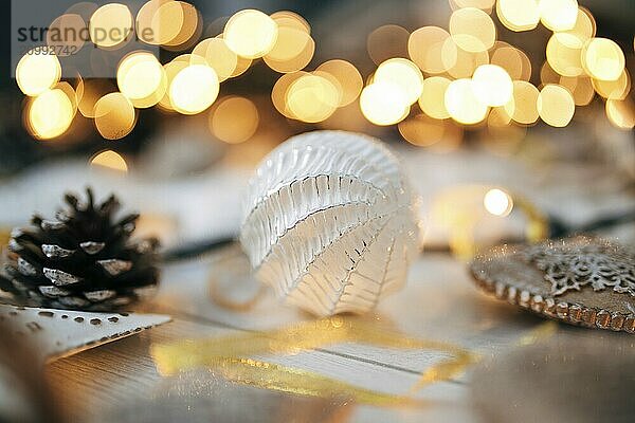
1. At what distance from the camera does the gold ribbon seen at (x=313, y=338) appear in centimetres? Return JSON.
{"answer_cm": 43.1}
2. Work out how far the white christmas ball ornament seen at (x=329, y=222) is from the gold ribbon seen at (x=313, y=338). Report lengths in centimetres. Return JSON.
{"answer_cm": 4.9}
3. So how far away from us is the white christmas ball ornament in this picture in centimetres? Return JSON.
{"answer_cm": 42.5}
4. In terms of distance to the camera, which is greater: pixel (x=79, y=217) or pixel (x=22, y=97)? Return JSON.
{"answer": "pixel (x=22, y=97)"}
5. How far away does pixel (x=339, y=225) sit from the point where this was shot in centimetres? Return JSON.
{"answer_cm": 42.5}
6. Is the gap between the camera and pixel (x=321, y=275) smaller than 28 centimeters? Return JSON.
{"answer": false}
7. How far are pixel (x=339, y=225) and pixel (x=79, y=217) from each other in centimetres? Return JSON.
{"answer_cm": 10.8}
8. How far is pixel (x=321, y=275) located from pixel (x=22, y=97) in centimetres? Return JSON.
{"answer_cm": 19.2}
